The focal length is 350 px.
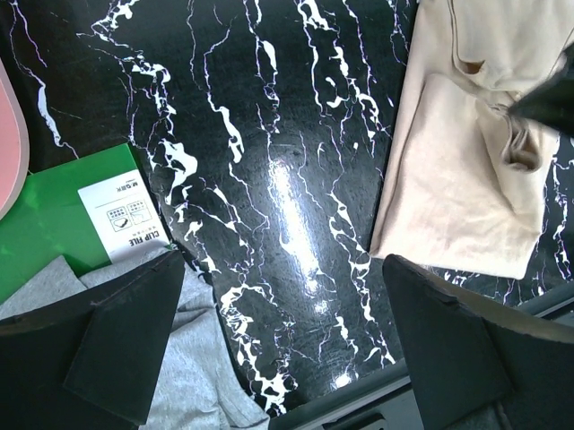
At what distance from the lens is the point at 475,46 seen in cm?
37.0

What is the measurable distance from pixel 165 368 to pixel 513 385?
0.277 metres

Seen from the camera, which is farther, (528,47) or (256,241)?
(528,47)

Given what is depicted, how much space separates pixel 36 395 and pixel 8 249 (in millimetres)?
295

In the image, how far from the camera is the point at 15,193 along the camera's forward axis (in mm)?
270

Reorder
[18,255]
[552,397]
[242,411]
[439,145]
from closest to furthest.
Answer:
1. [552,397]
2. [18,255]
3. [242,411]
4. [439,145]

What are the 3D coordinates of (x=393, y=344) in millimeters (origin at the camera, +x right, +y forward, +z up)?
(123, 407, -148)

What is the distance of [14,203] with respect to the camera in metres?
0.287

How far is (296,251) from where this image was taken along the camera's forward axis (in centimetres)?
36.0

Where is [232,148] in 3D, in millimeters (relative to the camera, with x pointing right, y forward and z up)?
(-52, 329, 66)

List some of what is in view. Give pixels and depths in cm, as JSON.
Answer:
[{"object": "grey shirt", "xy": [202, 385], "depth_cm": 30.0}]

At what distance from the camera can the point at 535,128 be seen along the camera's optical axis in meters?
0.383

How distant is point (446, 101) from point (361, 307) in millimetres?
239

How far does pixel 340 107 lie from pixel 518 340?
0.313 m

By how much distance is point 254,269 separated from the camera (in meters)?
0.351

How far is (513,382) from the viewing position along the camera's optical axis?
0.228 feet

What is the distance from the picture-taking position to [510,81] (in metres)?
0.375

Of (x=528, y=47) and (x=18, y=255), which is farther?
(x=528, y=47)
